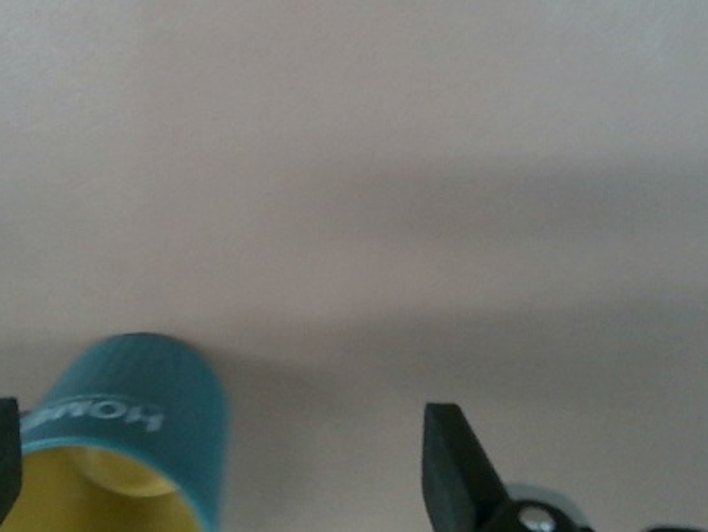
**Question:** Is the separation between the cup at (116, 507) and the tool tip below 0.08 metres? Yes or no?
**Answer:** no

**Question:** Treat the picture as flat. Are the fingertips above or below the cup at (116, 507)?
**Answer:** above

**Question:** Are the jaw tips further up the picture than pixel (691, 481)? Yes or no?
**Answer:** yes

